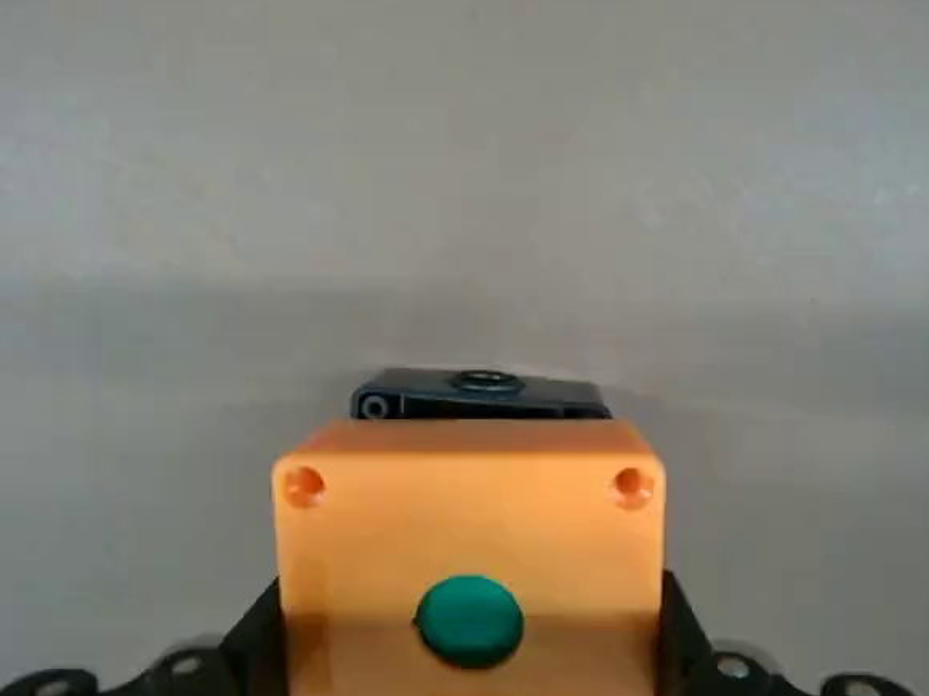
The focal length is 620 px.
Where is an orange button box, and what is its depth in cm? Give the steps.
Pixel: (468, 584)
Opposite edges: (281, 588), (659, 588)
Size in pixels = 659 - 281 = 378 px
Actual size ≈ 7.5 cm
Distance = focal length * actual size / size in pixels = 620 * 7.5 / 378 = 12.3 cm
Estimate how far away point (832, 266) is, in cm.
18.7
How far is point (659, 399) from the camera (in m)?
0.20
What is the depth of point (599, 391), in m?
0.19
